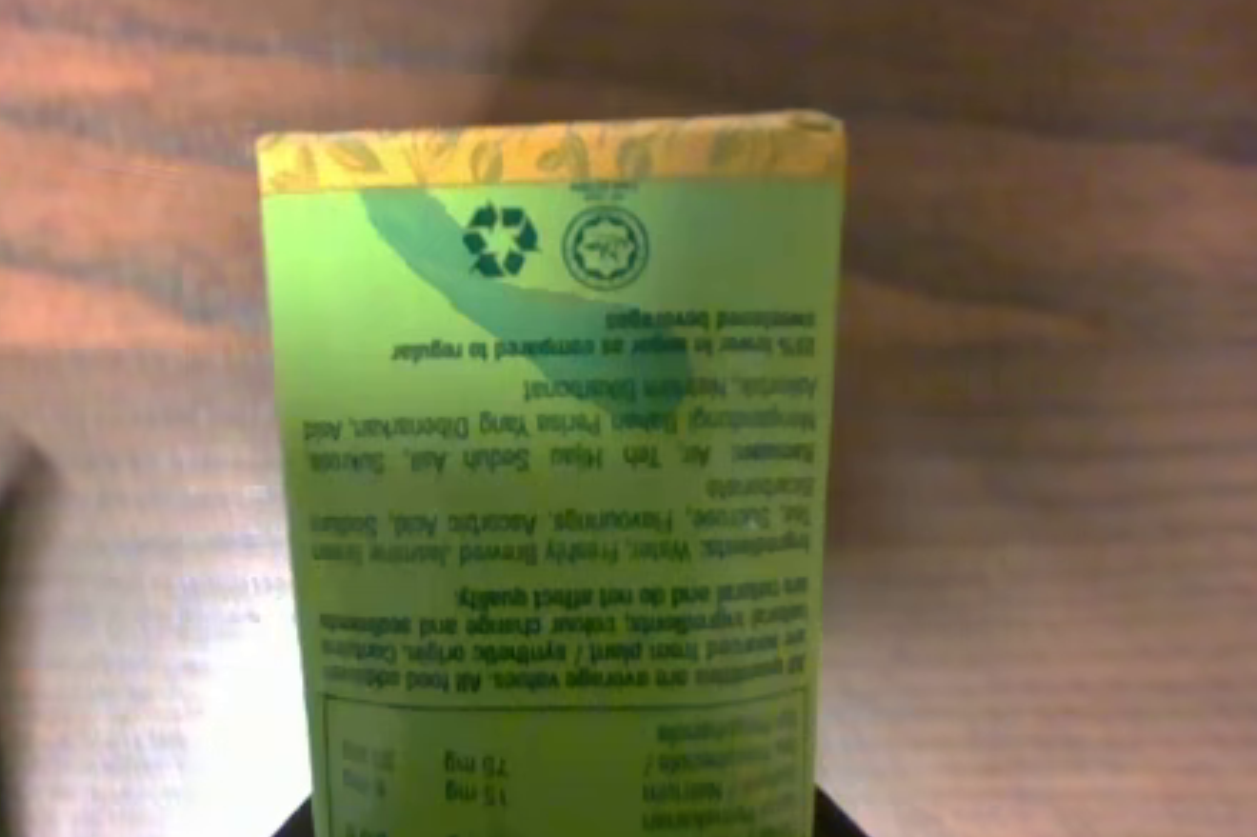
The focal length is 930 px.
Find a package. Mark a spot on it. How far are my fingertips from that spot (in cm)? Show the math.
Where the fingertips would meet: pixel (538, 833), depth ~ 9.5 cm
Package: pixel (552, 284), depth ~ 5.9 cm
Ahead = object depth - fingertip depth = 5.9 - 9.5 = -3.6 cm
Right of the fingertips ~ 0.1 cm
Down from the fingertips ~ -4.8 cm
Straight-line distance = sqrt(ahead**2 + right**2 + down**2) = sqrt((-3.6)**2 + 0.1**2 + (-4.8)**2) = 6.0 cm
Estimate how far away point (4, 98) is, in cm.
11.7
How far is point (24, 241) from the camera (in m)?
0.12
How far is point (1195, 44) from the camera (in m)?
0.11
